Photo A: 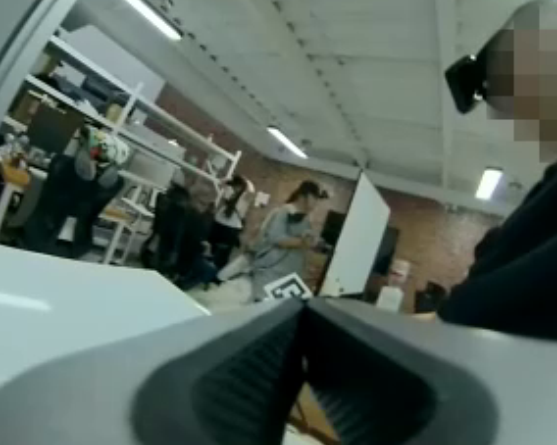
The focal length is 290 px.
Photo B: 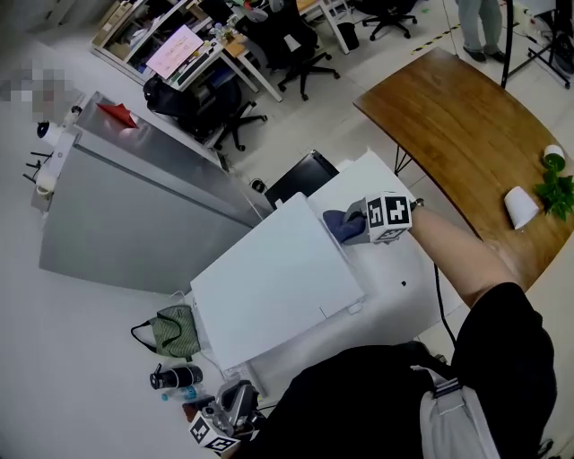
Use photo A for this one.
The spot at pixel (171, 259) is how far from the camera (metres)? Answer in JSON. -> {"answer_m": 2.53}
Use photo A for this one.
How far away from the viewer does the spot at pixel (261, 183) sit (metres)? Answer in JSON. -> {"answer_m": 4.83}
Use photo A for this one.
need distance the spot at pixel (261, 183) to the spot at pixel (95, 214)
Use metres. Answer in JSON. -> {"answer_m": 3.19}
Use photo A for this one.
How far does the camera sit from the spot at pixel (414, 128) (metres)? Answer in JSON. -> {"answer_m": 3.33}
